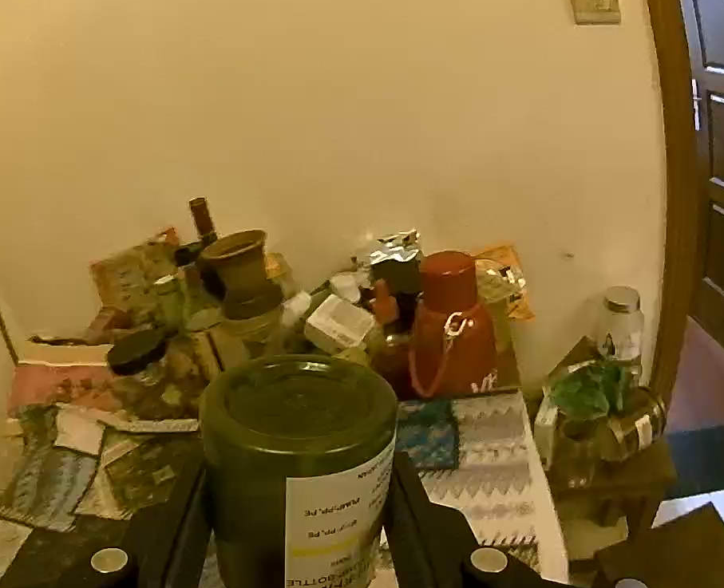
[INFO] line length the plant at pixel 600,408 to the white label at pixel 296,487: 79.7 centimeters
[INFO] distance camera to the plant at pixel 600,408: 74.7 centimeters
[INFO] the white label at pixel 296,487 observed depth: 8.6 centimeters
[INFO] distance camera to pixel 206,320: 72.5 centimeters
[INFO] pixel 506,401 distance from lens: 55.3 centimeters
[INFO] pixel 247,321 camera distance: 64.1 centimeters
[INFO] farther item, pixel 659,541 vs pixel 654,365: pixel 654,365
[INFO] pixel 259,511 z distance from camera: 8.9 centimeters
